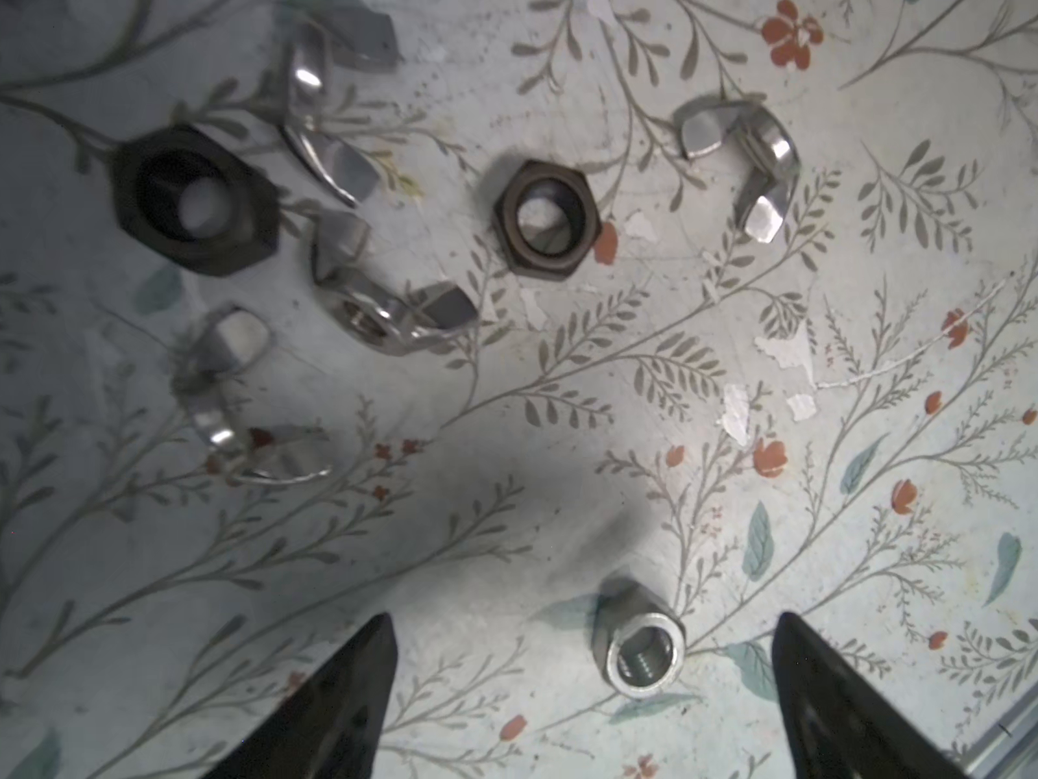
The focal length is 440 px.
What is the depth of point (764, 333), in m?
0.131
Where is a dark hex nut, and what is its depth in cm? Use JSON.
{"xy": [169, 158], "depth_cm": 8.3}
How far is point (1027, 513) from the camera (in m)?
0.165
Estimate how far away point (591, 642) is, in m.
0.126
